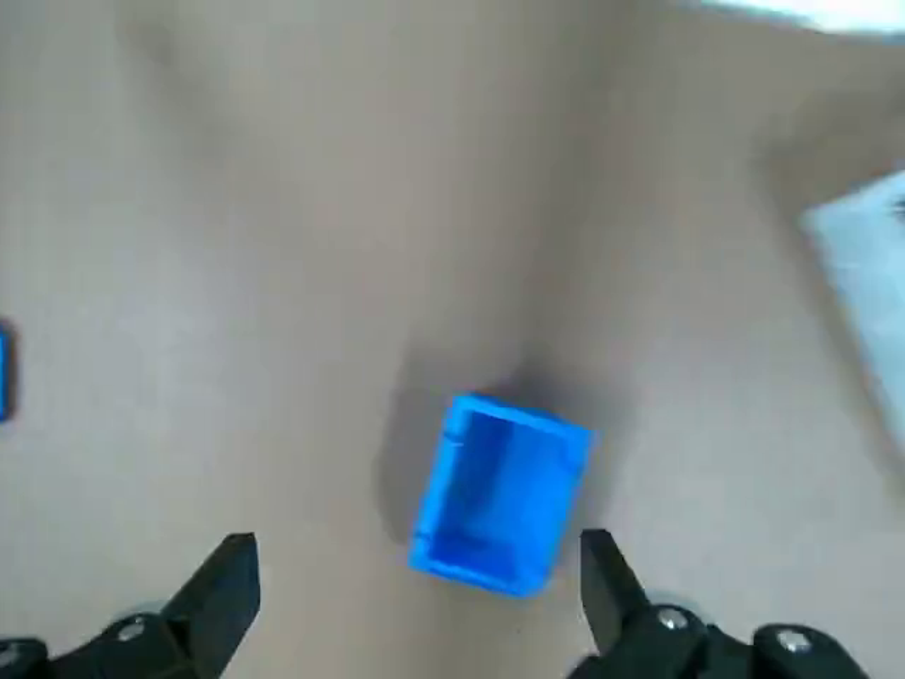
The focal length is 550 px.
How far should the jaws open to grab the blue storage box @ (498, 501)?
About 0.116m.
